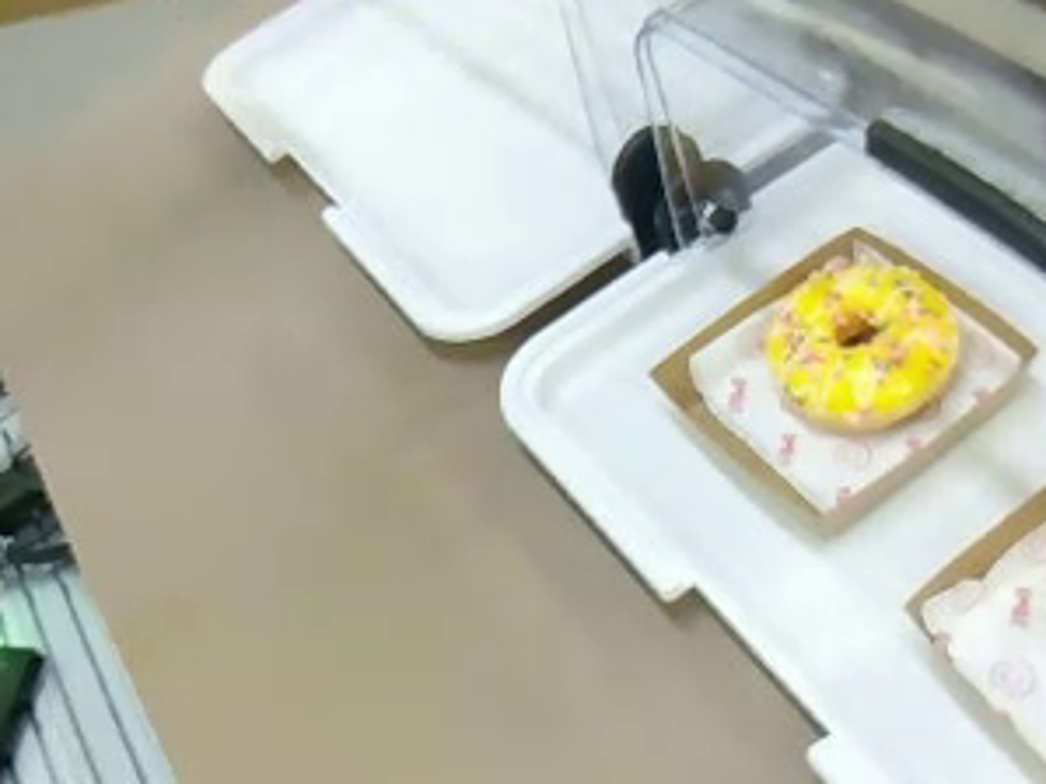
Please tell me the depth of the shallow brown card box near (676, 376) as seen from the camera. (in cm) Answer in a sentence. It's 61.7 cm away.
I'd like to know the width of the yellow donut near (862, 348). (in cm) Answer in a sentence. That'd be about 9.5 cm.
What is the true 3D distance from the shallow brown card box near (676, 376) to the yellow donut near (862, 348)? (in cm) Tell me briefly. 9.3 cm
